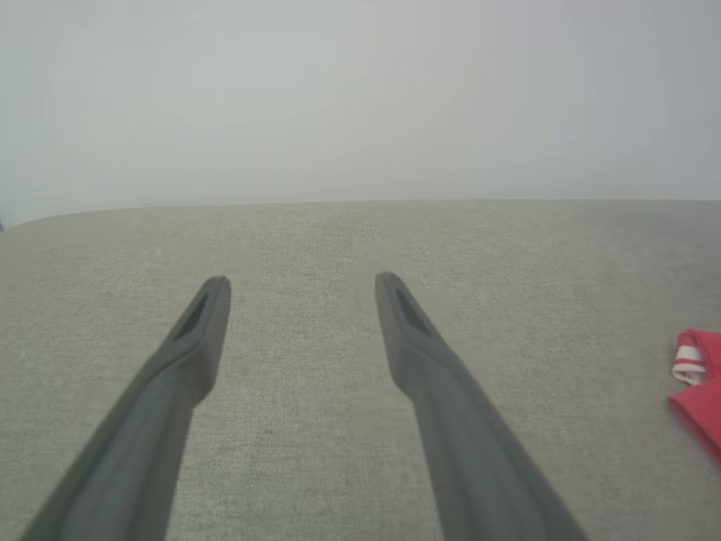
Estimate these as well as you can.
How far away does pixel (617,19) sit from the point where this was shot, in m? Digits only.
0.518

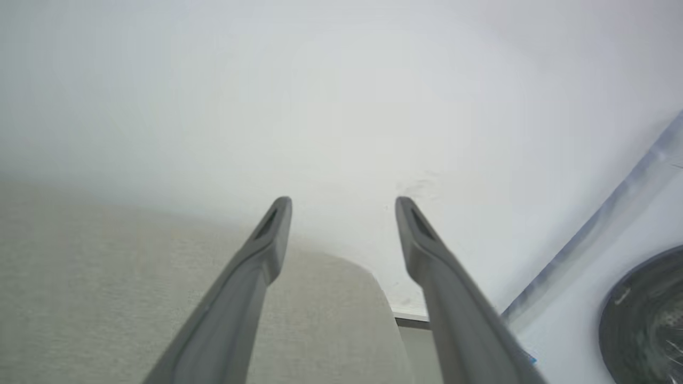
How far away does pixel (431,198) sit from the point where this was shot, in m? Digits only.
0.637

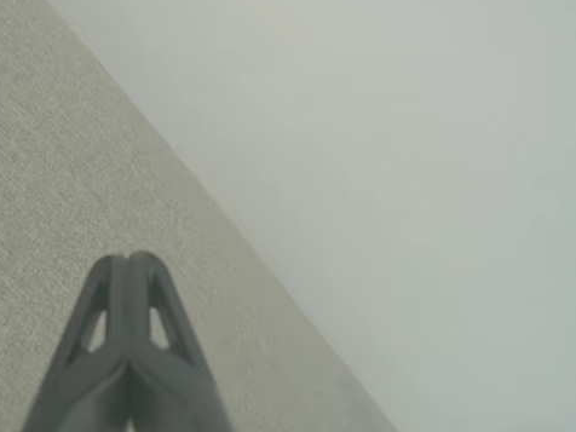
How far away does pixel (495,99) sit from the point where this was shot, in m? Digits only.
0.650

